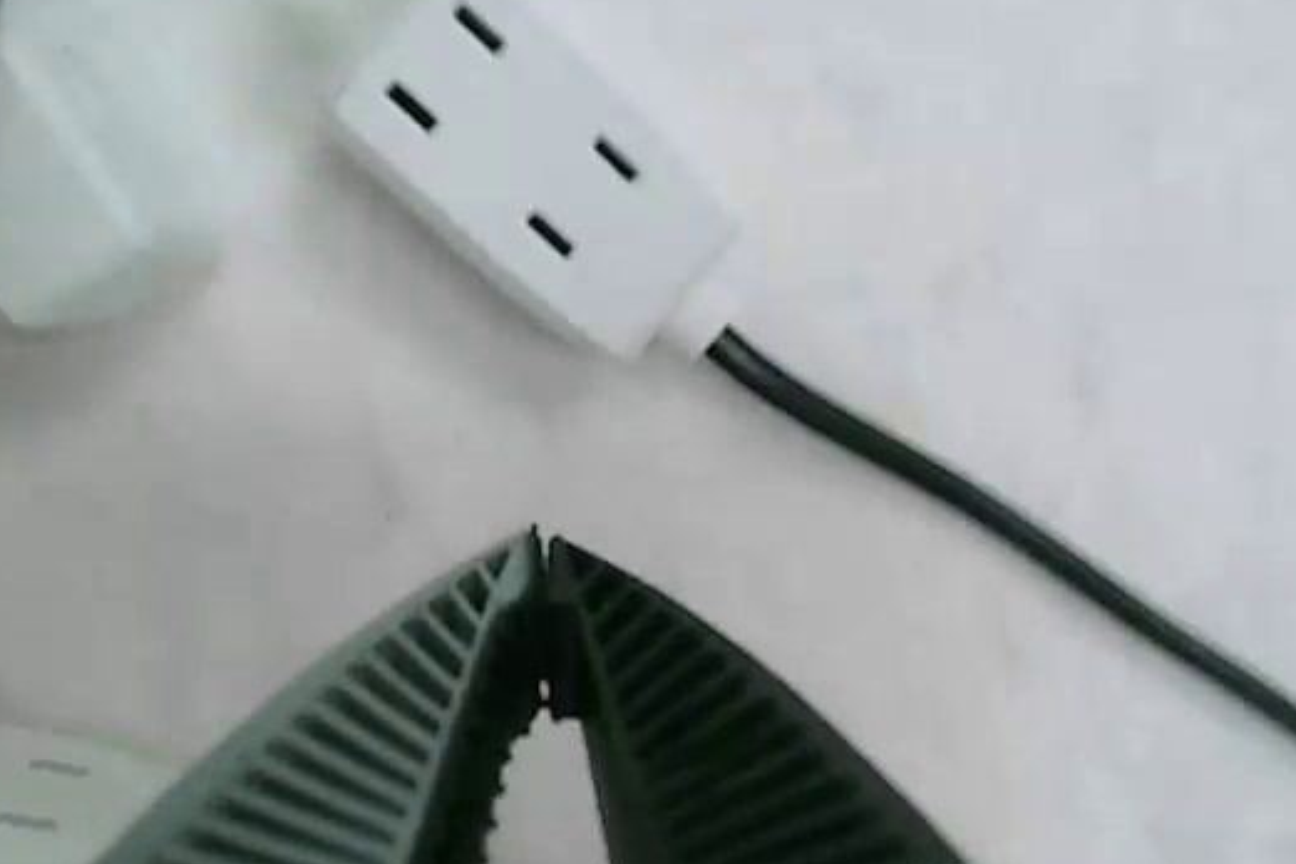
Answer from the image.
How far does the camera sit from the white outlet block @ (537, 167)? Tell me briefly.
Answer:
The white outlet block @ (537, 167) sits 13.6 cm from the camera.
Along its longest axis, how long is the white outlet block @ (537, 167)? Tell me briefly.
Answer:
Lengthwise, the white outlet block @ (537, 167) comes in at around 5.8 cm.
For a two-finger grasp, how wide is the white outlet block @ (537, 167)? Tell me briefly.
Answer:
The white outlet block @ (537, 167) has a width of 2.8 cm.
